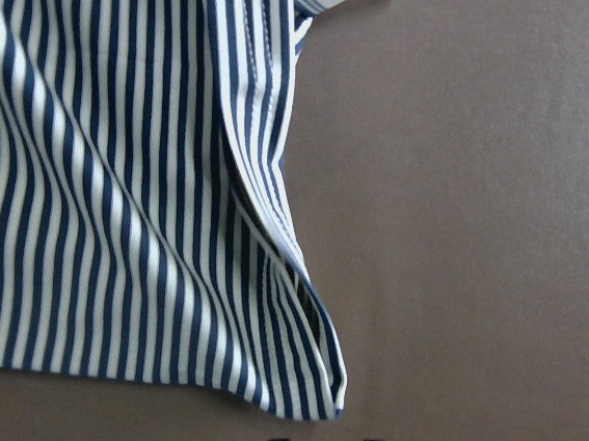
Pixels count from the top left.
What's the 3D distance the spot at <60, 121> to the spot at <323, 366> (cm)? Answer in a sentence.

The actual distance between the spot at <60, 121> and the spot at <323, 366> is close to 12.9 centimetres.

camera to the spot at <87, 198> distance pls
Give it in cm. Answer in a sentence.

The depth of the spot at <87, 198> is 16.6 centimetres.

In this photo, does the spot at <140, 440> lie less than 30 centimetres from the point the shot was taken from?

Yes.

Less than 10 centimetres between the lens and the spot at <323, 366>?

No.

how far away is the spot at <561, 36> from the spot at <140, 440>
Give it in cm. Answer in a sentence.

The actual distance between the spot at <140, 440> and the spot at <561, 36> is close to 23.4 centimetres.

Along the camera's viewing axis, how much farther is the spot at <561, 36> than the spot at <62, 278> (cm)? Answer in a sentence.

How much farther the spot at <561, 36> is than the spot at <62, 278> from the camera: 3.2 centimetres.

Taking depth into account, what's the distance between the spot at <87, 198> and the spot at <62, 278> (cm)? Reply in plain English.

Straight-line distance, the spot at <87, 198> to the spot at <62, 278>: 3.1 centimetres.

